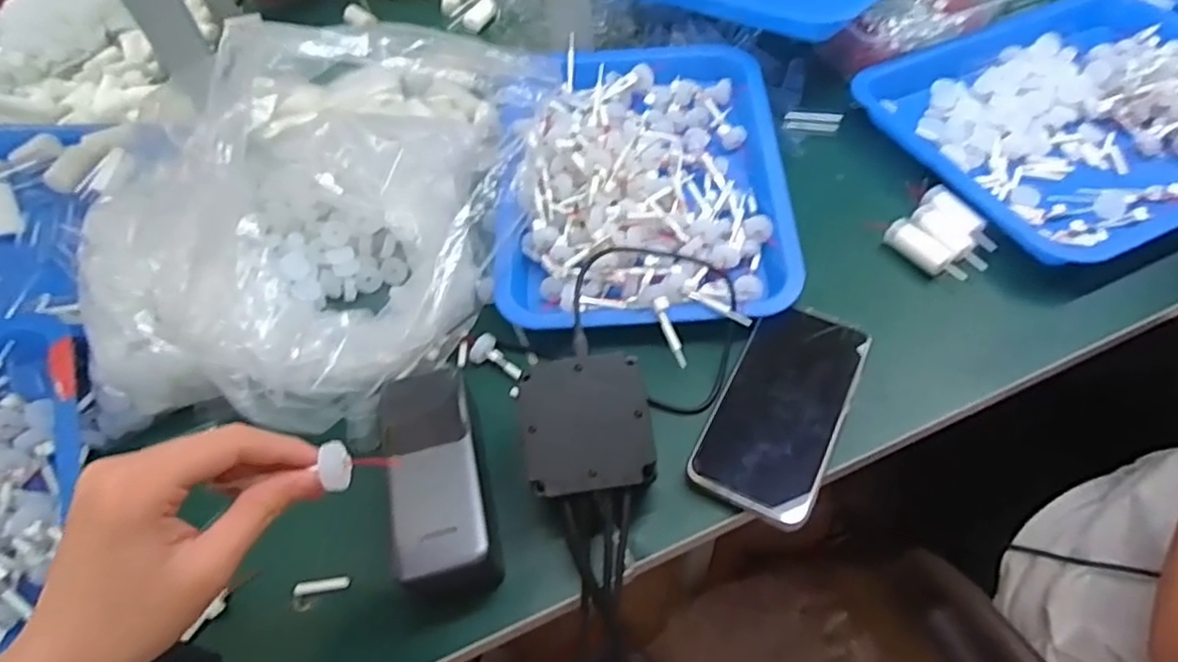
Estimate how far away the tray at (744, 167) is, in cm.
53.5
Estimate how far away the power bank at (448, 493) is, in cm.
40.1
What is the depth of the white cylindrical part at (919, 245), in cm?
50.5
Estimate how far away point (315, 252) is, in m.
0.387
